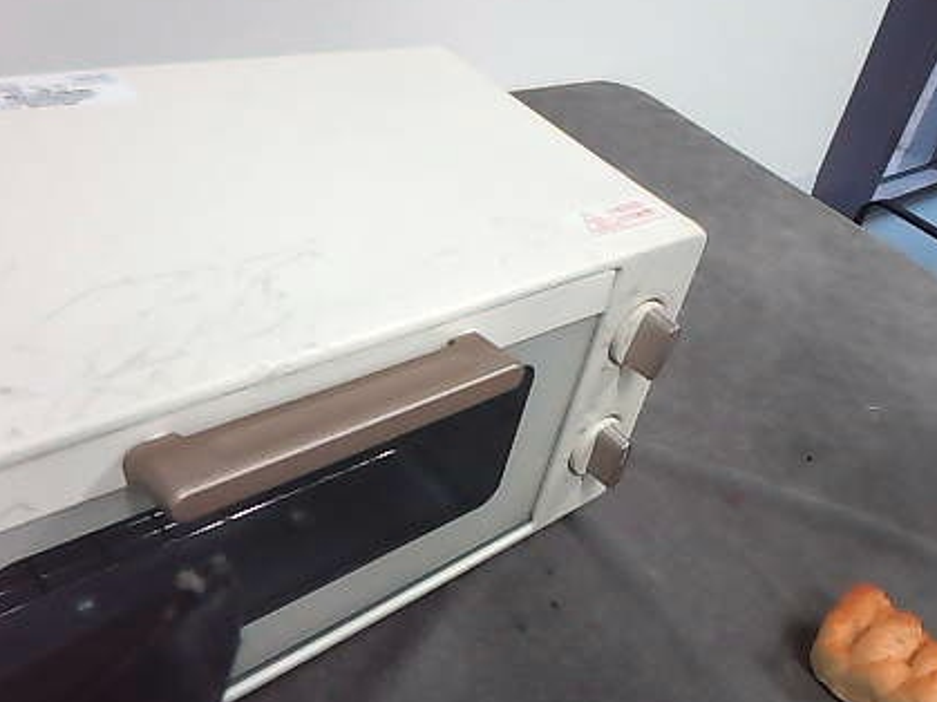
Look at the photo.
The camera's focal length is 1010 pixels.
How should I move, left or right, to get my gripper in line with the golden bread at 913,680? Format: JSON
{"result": "right"}

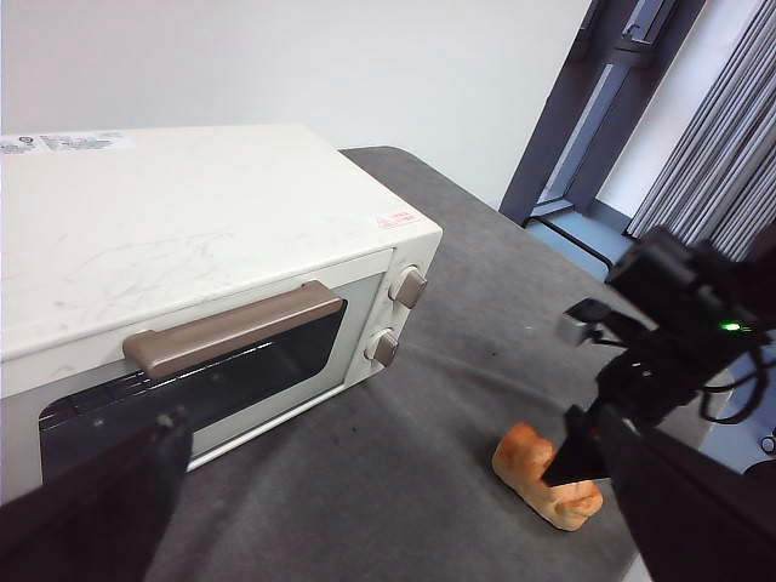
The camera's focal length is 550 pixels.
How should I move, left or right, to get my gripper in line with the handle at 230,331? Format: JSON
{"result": "left"}

